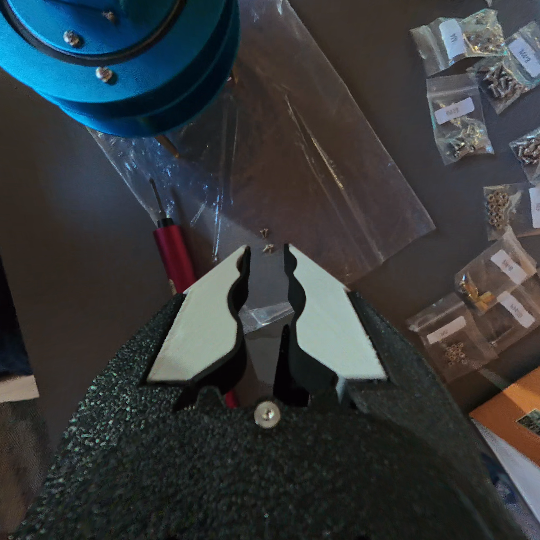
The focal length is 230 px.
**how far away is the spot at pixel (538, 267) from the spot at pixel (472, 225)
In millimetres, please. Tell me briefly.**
About 62 millimeters apart.

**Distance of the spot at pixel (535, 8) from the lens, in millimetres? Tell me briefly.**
Close to 166 millimeters.

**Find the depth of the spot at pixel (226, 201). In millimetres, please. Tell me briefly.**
Close to 175 millimeters.

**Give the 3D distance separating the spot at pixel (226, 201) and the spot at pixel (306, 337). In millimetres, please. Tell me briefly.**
133 millimeters

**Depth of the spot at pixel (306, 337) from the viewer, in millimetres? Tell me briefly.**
Somewhere near 75 millimeters.

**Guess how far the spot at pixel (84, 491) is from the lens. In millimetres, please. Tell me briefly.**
Roughly 41 millimeters from the viewpoint.

